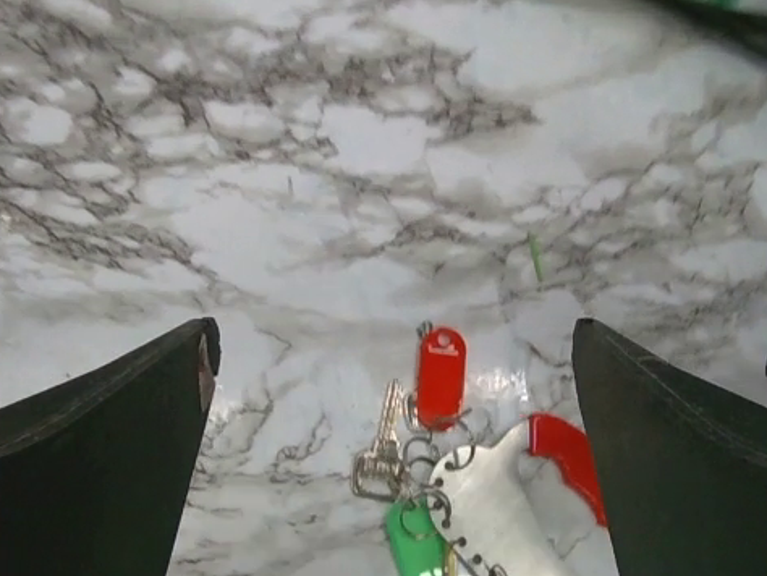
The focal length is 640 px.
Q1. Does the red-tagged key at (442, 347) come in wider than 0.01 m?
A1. Yep

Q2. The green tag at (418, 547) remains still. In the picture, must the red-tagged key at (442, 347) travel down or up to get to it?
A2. down

